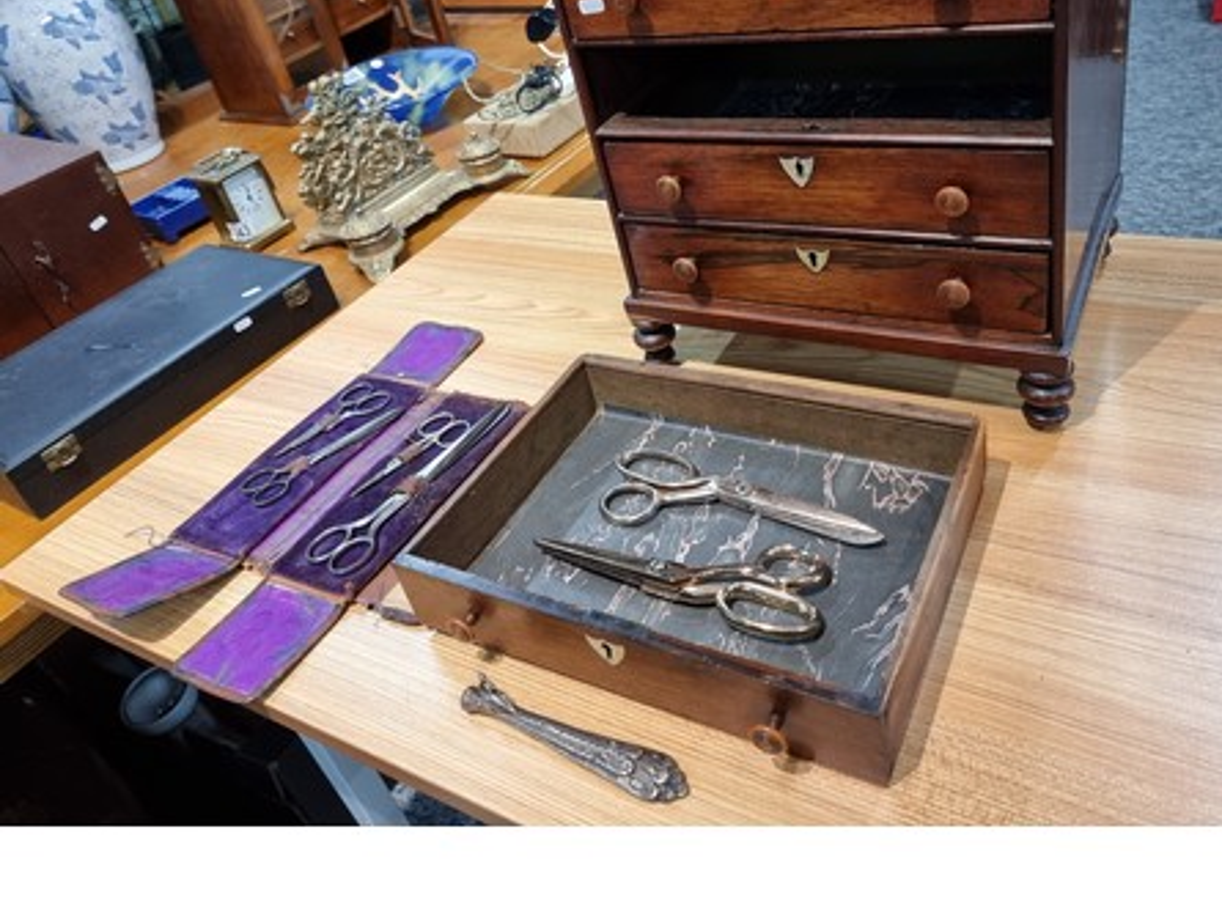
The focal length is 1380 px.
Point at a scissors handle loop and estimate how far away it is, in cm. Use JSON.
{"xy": [773, 602], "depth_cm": 82.7}
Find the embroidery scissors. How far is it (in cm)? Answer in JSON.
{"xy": [720, 586], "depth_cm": 83.5}
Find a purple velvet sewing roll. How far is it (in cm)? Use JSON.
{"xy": [284, 457], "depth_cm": 104.8}
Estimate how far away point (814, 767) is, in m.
0.761
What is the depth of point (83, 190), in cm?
133.9
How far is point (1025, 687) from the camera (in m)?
0.775
